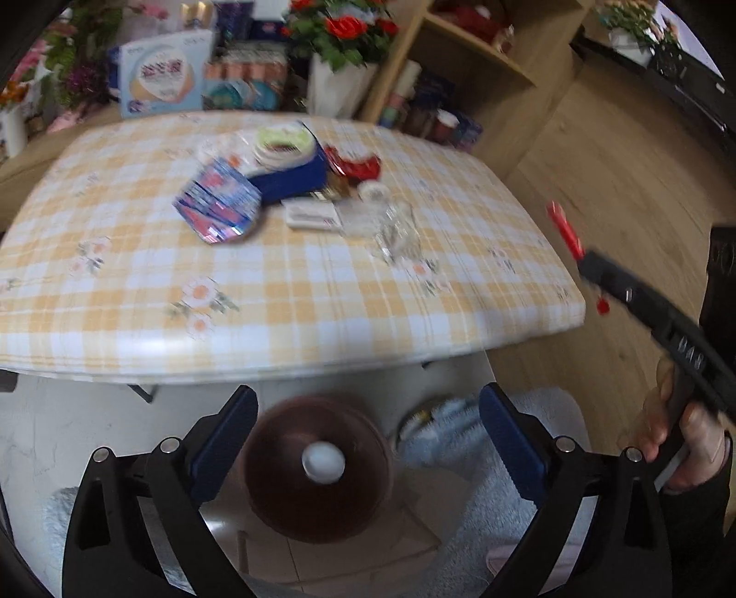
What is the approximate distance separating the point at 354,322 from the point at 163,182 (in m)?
0.350

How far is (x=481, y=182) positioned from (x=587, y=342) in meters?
0.534

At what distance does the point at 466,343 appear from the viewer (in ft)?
1.137

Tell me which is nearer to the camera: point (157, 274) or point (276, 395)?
point (157, 274)

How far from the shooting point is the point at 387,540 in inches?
21.66

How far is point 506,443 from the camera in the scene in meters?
0.082

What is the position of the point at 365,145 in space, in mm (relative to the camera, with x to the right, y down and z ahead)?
(0, -349, 546)

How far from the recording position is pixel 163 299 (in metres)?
0.231

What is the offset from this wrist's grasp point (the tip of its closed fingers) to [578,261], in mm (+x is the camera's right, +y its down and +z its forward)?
(138, -63, 14)

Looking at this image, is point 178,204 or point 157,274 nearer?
point 157,274

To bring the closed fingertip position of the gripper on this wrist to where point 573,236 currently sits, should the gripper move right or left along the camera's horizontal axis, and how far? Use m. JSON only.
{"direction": "right", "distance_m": 0.135}

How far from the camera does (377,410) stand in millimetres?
754

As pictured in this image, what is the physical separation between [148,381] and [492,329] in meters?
0.422

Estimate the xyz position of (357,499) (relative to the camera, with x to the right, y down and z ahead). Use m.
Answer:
(-0.016, 0.378, 0.459)

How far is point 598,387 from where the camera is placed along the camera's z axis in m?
0.562

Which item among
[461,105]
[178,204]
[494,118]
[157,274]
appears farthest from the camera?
[461,105]

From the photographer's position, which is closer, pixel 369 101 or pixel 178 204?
pixel 178 204

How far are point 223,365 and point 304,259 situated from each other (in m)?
0.149

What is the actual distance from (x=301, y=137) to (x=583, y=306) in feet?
2.204

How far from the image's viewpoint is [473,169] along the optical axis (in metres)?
0.693

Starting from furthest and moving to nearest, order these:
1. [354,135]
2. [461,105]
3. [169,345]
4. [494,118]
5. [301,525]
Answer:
[461,105] > [494,118] > [354,135] > [301,525] > [169,345]

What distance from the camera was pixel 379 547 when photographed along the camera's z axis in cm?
53.2

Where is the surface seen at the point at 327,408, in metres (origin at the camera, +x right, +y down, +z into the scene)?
(-0.069, 0.185, 0.481)

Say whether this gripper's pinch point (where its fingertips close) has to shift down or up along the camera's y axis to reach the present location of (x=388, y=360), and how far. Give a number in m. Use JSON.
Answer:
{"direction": "down", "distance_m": 0.025}

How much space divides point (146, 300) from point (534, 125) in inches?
41.25

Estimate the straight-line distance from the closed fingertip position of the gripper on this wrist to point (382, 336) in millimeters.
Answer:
170

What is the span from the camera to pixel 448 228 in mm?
456
